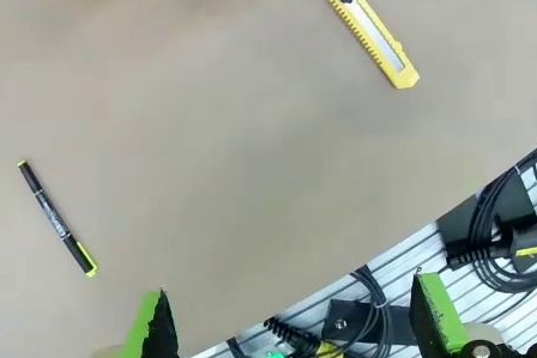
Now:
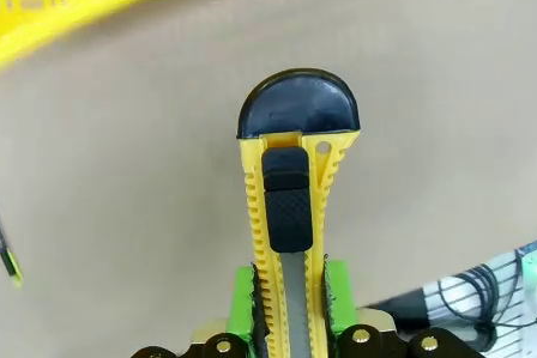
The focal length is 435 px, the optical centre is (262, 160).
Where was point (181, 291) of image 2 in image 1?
[279, 228]
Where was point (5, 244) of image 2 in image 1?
[72, 235]
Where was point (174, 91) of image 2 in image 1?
[219, 5]
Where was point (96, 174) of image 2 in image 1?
[157, 119]
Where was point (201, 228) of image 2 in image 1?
[285, 145]
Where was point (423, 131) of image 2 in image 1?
out of view
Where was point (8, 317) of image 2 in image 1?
[93, 322]
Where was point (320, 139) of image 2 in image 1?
moved
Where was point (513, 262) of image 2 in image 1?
out of view
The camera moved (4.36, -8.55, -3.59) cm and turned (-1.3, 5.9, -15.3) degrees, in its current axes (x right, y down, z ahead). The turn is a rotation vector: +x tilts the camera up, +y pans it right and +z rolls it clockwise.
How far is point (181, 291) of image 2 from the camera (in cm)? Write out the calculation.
Same point in image 1: (279, 228)
Lens distortion: too large to triangulate
Depth by eye ≈ 43.2 cm
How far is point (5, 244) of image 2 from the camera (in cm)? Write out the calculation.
Same point in image 1: (72, 235)
Lens distortion: too large to triangulate
Depth by eye ≈ 42.0 cm
